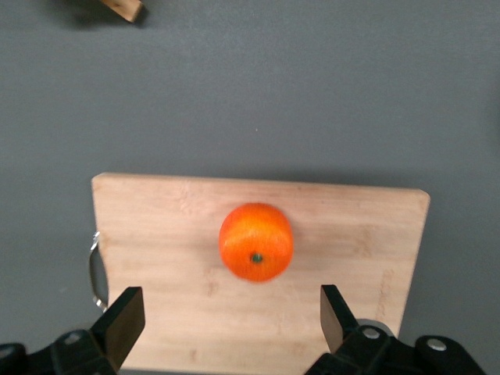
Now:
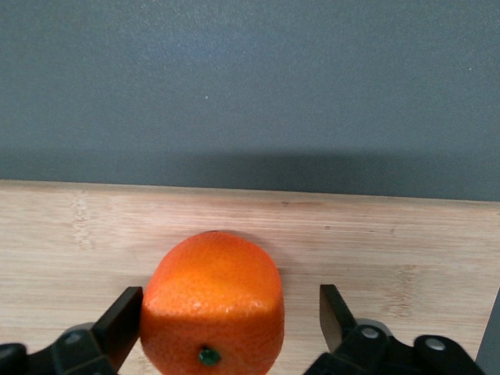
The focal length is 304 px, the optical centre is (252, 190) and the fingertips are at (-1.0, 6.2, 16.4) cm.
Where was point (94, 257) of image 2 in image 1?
[190, 219]
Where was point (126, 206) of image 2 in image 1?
[211, 189]
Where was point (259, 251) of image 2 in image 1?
[284, 216]
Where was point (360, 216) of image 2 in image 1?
[340, 196]
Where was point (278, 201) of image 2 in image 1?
[295, 187]
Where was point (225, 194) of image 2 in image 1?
[266, 183]
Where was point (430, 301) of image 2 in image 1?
[382, 247]
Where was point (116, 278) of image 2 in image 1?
[201, 232]
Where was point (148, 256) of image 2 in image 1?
[220, 218]
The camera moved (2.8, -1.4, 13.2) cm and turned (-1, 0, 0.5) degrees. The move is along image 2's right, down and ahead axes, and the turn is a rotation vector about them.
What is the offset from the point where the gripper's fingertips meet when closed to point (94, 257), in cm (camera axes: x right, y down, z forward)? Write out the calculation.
In image 1: (190, 219)
Lens distortion: small
With the camera's turn undone = (190, 219) rotated by (1, 0, -0.5) degrees = (190, 214)
Parallax in x = 190 - 94 = 96 px
Pixels from centre = 190 - 252 = -62 px
Depth = (focal length · move right - pixels from centre · move ahead) / parallax = (304 · 2.8 - (-62) · 13.2) / 96 = (851.2 - (-818.4)) / 96 = 1669.6 / 96 = 17.4 cm
Right of the camera = (x - centre x) · depth / focal length = (94 - 252) · 17.4 / 304 = -9.0 cm
Down from the camera = (y - centre y) · depth / focal length = (257 - 190) · 17.4 / 304 = 3.8 cm
From the fingertips = (right, down, depth) - fingertips = (-9.0, 3.8, 17.4) - (-1.0, 6.2, 16.4) = (-8.0, -2.4, 1.0) cm
Between the fingers? no
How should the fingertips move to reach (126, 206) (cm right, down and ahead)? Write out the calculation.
In image 1: (211, 189)
Lens distortion: small
With the camera's turn undone = (211, 189) rotated by (1, 0, -0.5) degrees = (211, 184)
Parallax in x = 211 - 126 = 85 px
Pixels from centre = 211 - 252 = -41 px
Depth = (focal length · move right - pixels from centre · move ahead) / parallax = (304 · 2.8 - (-41) · 13.2) / 85 = (851.2 - (-541.2)) / 85 = 1392.4 / 85 = 16.4 cm
Right of the camera = (x - centre x) · depth / focal length = (126 - 252) · 16.4 / 304 = -6.8 cm
Down from the camera = (y - centre y) · depth / focal length = (206 - 190) · 16.4 / 304 = 0.9 cm
From the fingertips = (right, down, depth) - fingertips = (-6.8, 0.9, 16.4) - (-1.0, 6.2, 16.4) = (-5.8, -5.3, 0.0) cm
Between the fingers? no
